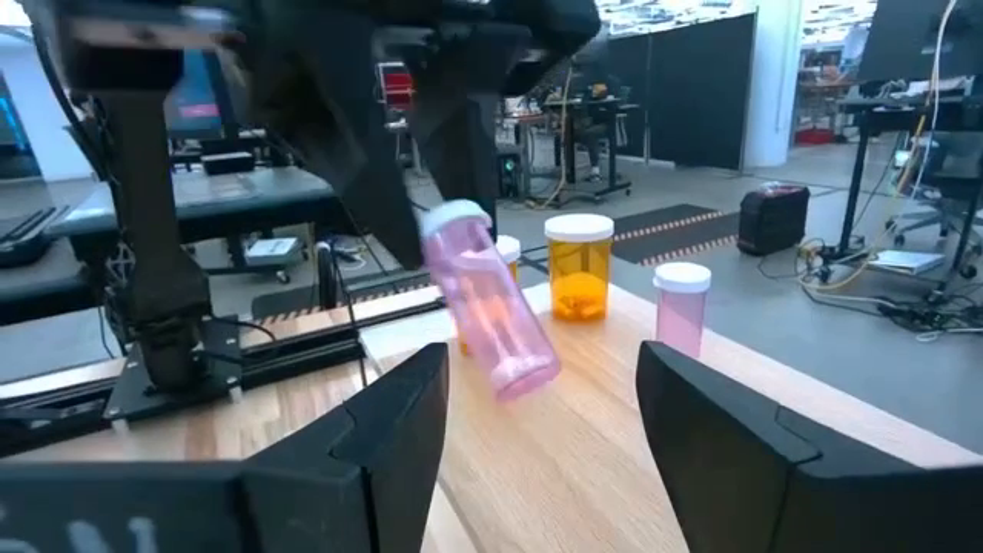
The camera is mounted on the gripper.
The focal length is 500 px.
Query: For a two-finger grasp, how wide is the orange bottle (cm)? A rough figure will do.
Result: 4
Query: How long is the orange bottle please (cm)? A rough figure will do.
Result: 7
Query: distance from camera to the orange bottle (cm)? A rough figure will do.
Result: 33
